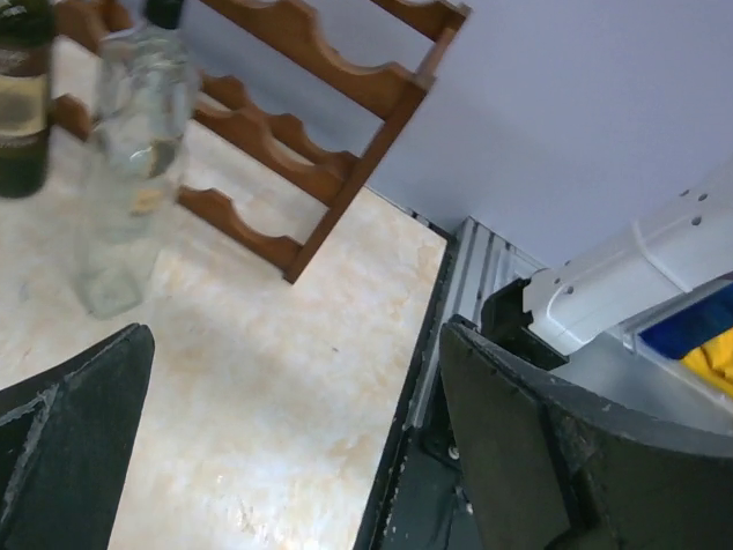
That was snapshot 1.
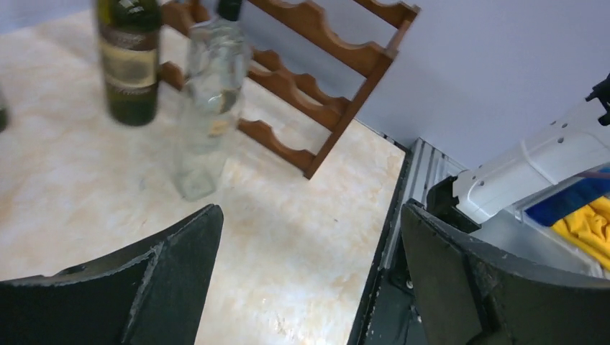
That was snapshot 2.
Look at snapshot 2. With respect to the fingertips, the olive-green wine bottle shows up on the left side of the frame.
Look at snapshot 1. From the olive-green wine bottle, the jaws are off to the right as seen in the photo.
